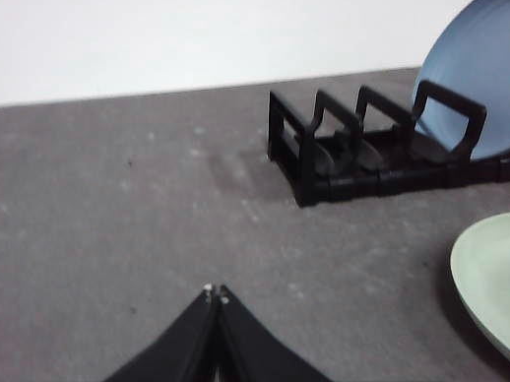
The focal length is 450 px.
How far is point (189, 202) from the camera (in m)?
0.434
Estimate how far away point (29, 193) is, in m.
0.457
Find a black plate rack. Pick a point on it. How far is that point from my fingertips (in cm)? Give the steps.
Where the fingertips would meet: pixel (219, 317), depth: about 12.3 cm
Black plate rack: pixel (350, 164), depth: about 41.7 cm
Forward = object depth - fingertip depth = 41.7 - 12.3 = 29.4 cm
Right of the fingertips: about 12.4 cm
Down from the fingertips: about -7.2 cm
Straight-line distance = sqrt(forward^2 + right^2 + down^2) = sqrt(29.4^2 + 12.4^2 + (-7.2)^2) = 32.7 cm
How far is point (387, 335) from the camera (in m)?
0.285
